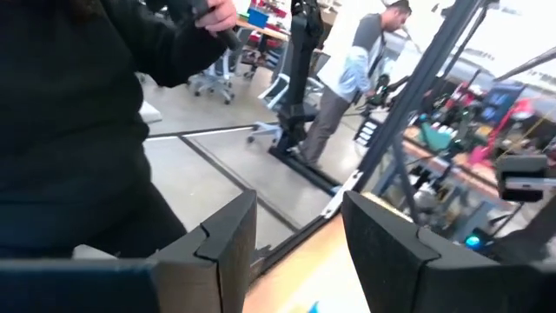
(1) What depth would a depth sensor at the camera report for the spot at column 215, row 150?
Solution: Approx. 2.57m.
(2) Is distance camera to the spot at column 264, row 221 smaller than 3.2m? (Y/N)
Solution: Y.
(3) Please tell me whether the spot at column 416, row 190 or the spot at column 252, row 60 is farther from the camera.
Solution: The spot at column 252, row 60.
